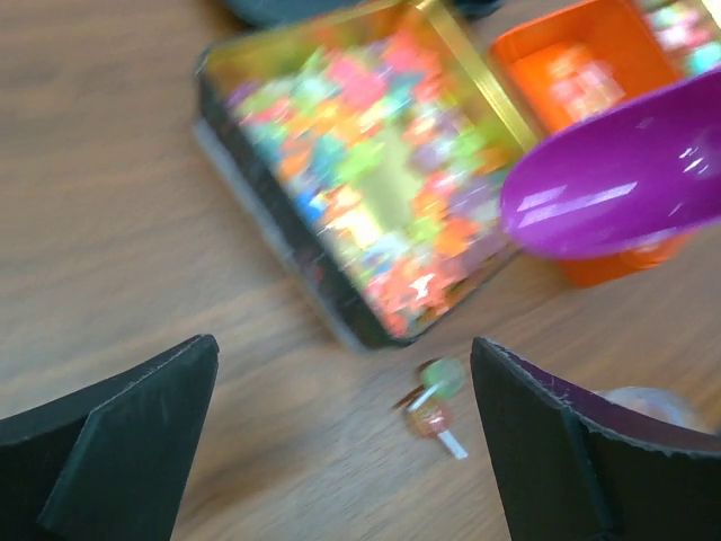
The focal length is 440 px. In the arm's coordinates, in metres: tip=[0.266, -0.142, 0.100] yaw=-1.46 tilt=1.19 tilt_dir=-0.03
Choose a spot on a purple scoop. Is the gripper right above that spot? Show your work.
Purple scoop: at (626, 179)
Where the gripper would land: (291, 373)
Offset right in the image ≈ 0.122 m
Offset up in the image ≈ 0.077 m
Image right, in the arm's axes = (cos(yaw), sin(yaw)) = (cos(-1.46), sin(-1.46)) = (0.111, -0.994)
Image up, in the arm's axes = (-sin(yaw), cos(yaw)) = (0.994, 0.111)
Move = offset right × image right + offset up × image up = 0.122 × (0.111, -0.994) + 0.077 × (0.994, 0.111) = (0.090, -0.113) m
Target = tip + move = (0.266, -0.142) + (0.090, -0.113) = (0.356, -0.255) m
Distance to move = √(0.090² + (-0.113)²) = 0.144 m
Lined up (within 0.02 m)? 0.144 ≥ 0.02, so no
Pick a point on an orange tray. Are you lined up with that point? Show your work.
Orange tray: at (610, 28)
Where the gripper would land: (291, 373)
Offset right in the image ≈ 0.252 m
Offset up in the image ≈ 0.298 m
Image right, in the arm's axes = (cos(yaw), sin(yaw)) = (cos(-1.46), sin(-1.46)) = (0.111, -0.994)
Image up, in the arm's axes = (-sin(yaw), cos(yaw)) = (0.994, 0.111)
Move = offset right × image right + offset up × image up = 0.252 × (0.111, -0.994) + 0.298 × (0.994, 0.111) = (0.324, -0.217) m
Target = tip + move = (0.266, -0.142) + (0.324, -0.217) = (0.590, -0.359) m
Distance to move = √(0.324² + (-0.217)²) = 0.390 m
Lined up (within 0.02 m)? 0.390 ≥ 0.02, so no
